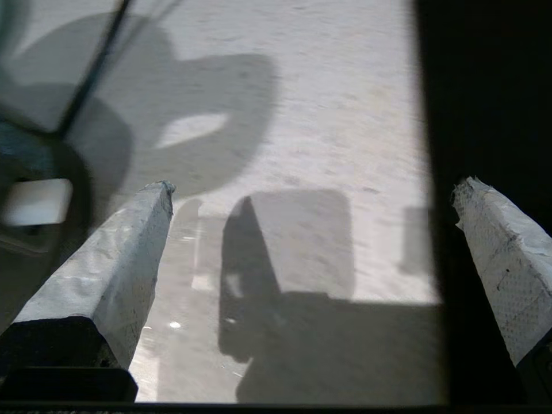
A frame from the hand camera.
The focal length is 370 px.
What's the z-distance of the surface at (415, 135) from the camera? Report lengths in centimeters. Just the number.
16.6
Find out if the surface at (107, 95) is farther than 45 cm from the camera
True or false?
False.
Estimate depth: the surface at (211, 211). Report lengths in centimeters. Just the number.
17.3
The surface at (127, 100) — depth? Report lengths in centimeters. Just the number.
21.6
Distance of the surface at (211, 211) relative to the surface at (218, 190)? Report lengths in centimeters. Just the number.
1.1
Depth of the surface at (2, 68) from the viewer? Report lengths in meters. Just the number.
0.259
